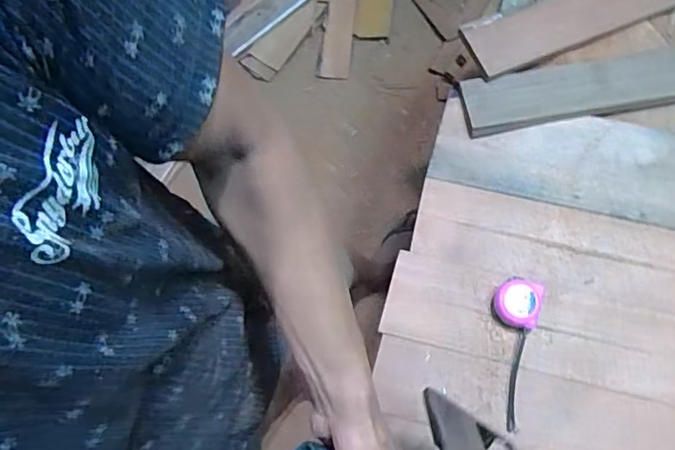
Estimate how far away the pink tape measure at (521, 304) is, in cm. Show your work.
Opposite edges: (523, 278), (510, 327)
True span ≈ 7.3 cm
Span in the image = √((523 - 510)² + (327 - 278)²) = 51 px
Focal length ≈ 540 px
Distance = focal length × true span / span in the image = 540 × 7.3 / 51 = 77.3 cm
